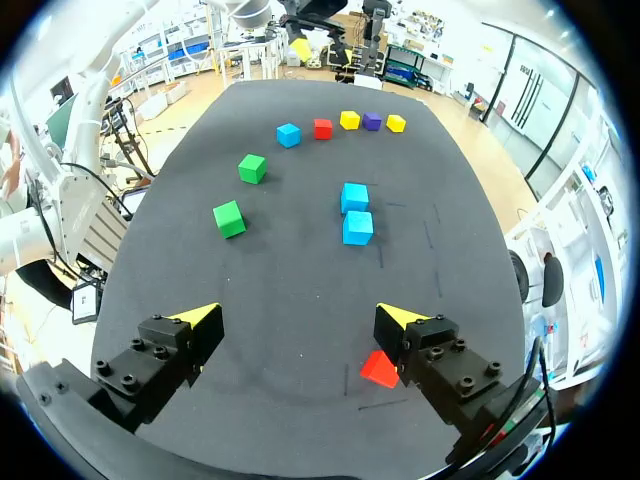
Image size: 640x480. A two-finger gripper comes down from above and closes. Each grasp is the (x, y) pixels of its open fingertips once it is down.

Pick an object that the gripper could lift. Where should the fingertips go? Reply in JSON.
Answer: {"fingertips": [[334, 231], [374, 233]]}

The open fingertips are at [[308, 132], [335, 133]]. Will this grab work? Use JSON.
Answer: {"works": true}

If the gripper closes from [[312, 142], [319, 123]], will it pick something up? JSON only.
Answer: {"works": true}

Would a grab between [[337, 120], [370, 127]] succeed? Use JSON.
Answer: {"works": false, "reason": "blocked"}

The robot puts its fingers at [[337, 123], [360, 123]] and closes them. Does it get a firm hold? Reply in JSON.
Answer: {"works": true}

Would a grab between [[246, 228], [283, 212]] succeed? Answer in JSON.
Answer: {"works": false, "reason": "finger_hits_object"}

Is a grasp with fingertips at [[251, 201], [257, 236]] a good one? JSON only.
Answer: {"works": false, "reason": "slips"}

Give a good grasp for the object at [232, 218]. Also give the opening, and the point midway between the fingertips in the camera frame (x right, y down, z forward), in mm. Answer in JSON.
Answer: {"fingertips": [[213, 231], [250, 216]], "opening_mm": 51, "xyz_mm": [-95, -12, 258]}

